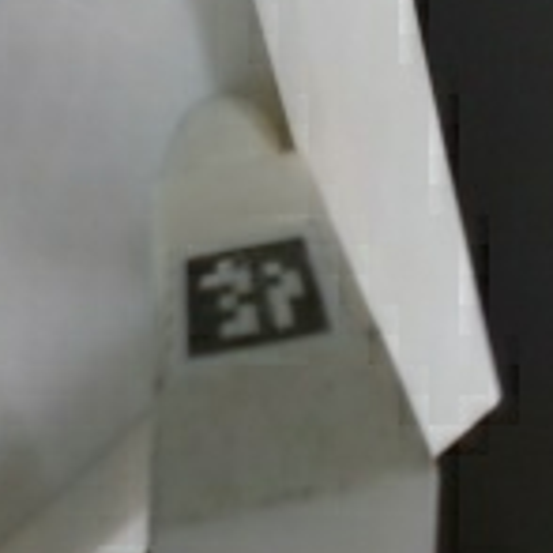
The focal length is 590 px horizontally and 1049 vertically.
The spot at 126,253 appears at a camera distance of 154 mm.
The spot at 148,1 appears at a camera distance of 140 mm.
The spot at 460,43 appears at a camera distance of 149 mm.
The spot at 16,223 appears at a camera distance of 150 mm.
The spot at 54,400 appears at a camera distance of 162 mm.
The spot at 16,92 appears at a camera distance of 142 mm.
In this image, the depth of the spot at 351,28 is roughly 117 mm.
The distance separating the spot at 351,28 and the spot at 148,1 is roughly 51 mm.
